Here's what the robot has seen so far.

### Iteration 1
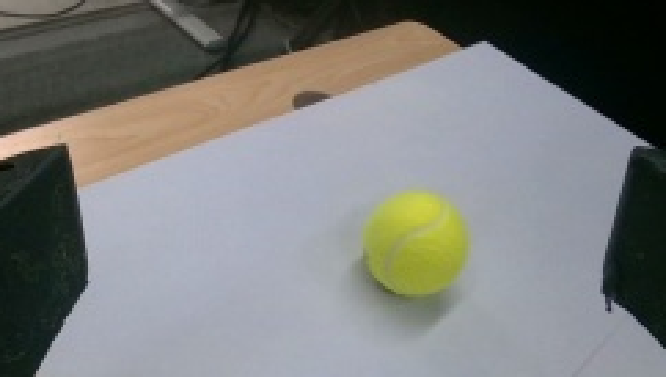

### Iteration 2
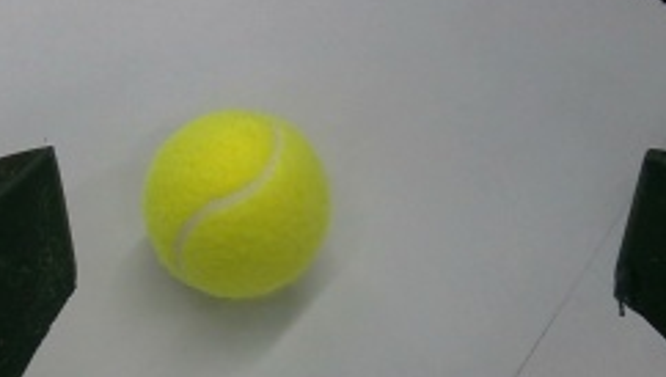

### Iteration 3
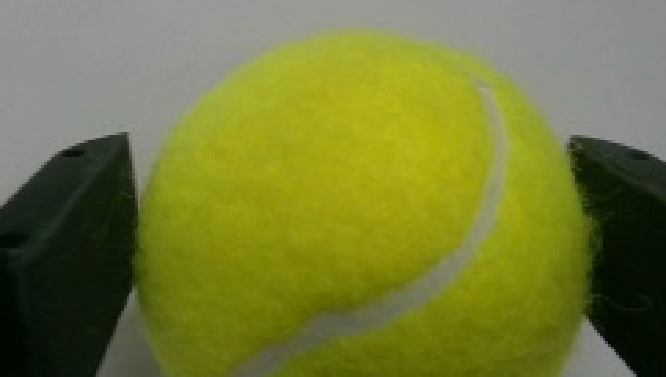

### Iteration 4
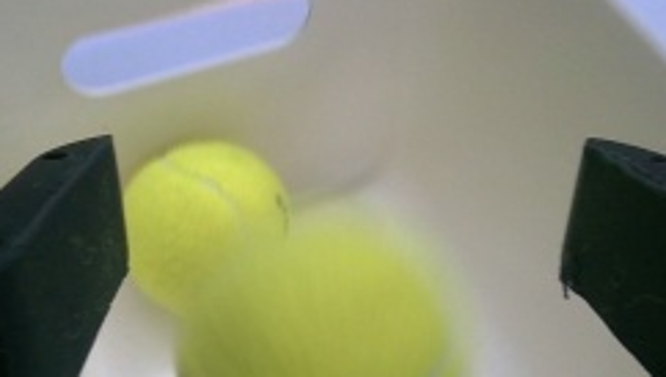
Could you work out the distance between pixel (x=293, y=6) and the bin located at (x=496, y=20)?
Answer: Approximately 17.3 cm.
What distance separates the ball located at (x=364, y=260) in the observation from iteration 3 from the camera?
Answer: Somewhere near 5.7 cm.
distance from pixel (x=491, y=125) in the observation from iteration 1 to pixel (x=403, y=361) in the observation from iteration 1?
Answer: My estimate is 30.7 cm.
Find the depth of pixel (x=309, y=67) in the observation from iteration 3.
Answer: That's 6.6 cm.
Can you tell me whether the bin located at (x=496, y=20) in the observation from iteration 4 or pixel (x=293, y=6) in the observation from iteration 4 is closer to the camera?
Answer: The bin located at (x=496, y=20) in the observation from iteration 4 is nearer.
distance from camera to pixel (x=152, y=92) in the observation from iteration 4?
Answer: I'd say 20.3 cm.
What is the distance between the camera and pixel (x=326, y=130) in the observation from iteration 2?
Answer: Pixel (x=326, y=130) in the observation from iteration 2 sits about 28.5 cm away.
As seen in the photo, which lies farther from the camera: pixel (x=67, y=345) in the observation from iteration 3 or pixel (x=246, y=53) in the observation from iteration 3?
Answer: I'd go with pixel (x=246, y=53) in the observation from iteration 3.
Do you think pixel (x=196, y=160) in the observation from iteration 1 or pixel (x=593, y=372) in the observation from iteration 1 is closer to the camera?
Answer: Pixel (x=593, y=372) in the observation from iteration 1.
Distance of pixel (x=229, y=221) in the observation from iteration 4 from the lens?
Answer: Maybe 20.9 cm.
